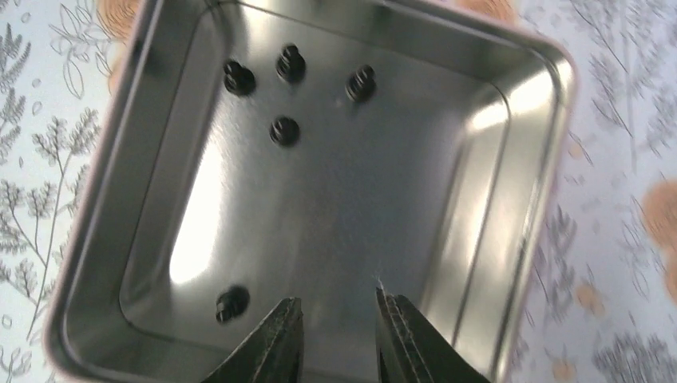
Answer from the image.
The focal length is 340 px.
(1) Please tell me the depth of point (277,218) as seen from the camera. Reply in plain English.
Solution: Roughly 0.185 m.
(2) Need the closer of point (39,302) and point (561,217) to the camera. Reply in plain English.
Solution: It looks like point (39,302) is nearer.
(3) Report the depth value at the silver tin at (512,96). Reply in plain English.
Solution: The silver tin at (512,96) sits about 0.184 m away.
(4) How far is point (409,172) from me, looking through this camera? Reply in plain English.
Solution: Looks like 0.192 m.
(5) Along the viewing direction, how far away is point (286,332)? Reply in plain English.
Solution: I'd estimate 0.072 m.
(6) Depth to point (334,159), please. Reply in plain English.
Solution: Depth: 0.188 m.
